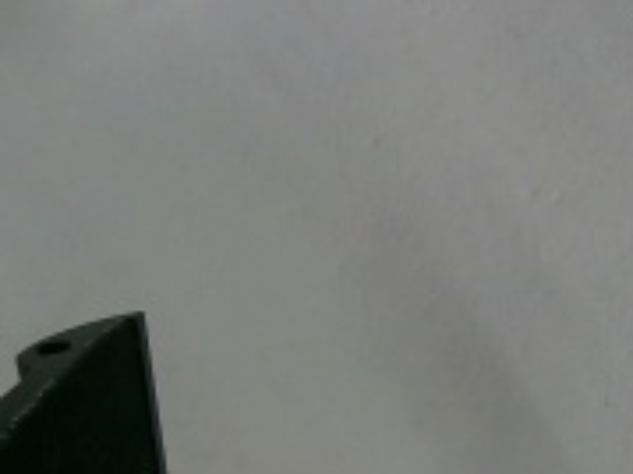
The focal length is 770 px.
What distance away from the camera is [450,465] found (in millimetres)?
186

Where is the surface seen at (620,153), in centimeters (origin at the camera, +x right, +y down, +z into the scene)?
(7.4, -2.1, 18.1)

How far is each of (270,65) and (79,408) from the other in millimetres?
125

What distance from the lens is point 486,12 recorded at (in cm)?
18.6

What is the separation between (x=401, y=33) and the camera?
0.19m

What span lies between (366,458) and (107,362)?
0.11m

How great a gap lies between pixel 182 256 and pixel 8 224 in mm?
43

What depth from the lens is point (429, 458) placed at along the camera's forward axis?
0.19 meters

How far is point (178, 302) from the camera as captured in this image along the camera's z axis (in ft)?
0.64

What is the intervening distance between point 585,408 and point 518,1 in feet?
0.33

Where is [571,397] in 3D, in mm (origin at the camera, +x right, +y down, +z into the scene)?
(63, 40, 182)

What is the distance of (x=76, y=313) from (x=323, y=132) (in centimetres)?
7.5

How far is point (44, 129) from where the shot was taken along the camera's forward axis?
201 millimetres

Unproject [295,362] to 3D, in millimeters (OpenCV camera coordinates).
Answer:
(-5, 31, 192)

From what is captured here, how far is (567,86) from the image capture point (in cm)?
18.3

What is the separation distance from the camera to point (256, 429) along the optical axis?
0.19m

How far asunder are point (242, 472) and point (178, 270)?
5.2 cm

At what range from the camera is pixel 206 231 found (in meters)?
0.20
